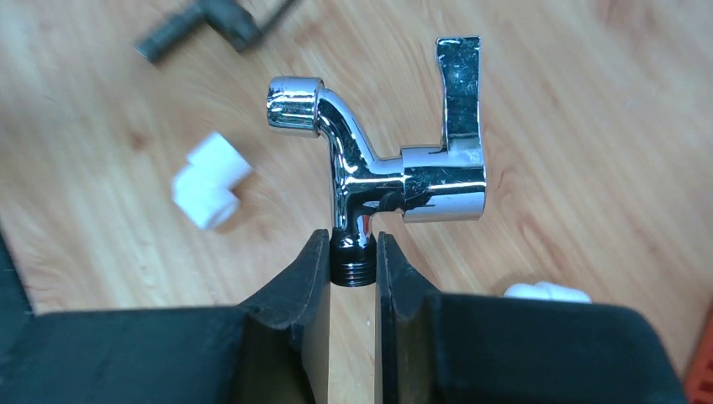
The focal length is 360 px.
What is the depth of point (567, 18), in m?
0.33
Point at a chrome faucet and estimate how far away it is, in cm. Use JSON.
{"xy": [426, 183], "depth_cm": 12.3}
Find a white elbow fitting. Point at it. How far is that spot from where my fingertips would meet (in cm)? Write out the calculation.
Where the fingertips would meet: at (338, 243), depth ≈ 14.9 cm
White elbow fitting: at (216, 168), depth ≈ 25.2 cm
Ahead = object depth - fingertip depth = 25.2 - 14.9 = 10.3 cm
Right of the fingertips ≈ -9.0 cm
Down from the fingertips ≈ -4.0 cm
Total distance = √(ahead² + right² + down²) = √(10.3² + (-9.0)² + (-4.0)²) = 14.3 cm
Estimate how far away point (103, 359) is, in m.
0.03
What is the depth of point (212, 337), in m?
0.03
